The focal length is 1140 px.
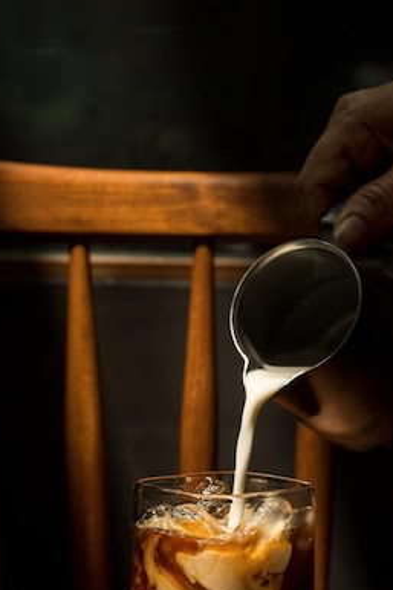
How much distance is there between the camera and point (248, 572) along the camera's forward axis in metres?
0.55

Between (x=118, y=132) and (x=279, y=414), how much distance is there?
0.31 m

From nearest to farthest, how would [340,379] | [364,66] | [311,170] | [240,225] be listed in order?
1. [340,379]
2. [311,170]
3. [240,225]
4. [364,66]

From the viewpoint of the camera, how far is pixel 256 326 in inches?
25.2

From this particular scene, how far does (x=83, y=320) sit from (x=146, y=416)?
0.88ft

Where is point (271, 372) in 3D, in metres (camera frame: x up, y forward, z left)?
(-0.04, 0.61, -0.04)

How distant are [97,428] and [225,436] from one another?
0.27 meters

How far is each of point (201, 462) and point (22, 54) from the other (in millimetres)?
457

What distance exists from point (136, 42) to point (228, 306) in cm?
27

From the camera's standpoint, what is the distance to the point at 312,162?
2.35 ft

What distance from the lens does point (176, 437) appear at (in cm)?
108

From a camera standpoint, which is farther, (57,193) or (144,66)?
(144,66)

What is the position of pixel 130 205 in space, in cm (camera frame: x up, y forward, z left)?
(7, 85, 5)

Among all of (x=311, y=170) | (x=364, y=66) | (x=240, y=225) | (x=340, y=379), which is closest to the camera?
(x=340, y=379)

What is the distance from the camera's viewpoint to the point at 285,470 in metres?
1.08

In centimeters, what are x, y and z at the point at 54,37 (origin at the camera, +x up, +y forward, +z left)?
(24, 108, 13)

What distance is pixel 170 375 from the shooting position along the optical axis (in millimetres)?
1070

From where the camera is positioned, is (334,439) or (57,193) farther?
(57,193)

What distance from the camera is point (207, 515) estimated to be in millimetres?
567

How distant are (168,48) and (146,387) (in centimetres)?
32

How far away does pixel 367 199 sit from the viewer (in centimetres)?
64

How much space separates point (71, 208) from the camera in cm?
85

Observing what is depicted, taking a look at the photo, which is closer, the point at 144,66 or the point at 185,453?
the point at 185,453
